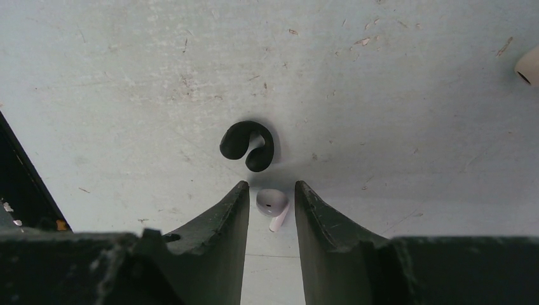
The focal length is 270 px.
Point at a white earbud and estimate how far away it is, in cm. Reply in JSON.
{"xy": [272, 199], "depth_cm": 15.0}
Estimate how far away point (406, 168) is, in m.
0.139
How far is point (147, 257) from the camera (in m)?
0.040
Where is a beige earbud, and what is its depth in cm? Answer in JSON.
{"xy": [526, 68], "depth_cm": 10.5}
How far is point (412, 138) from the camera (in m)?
0.130
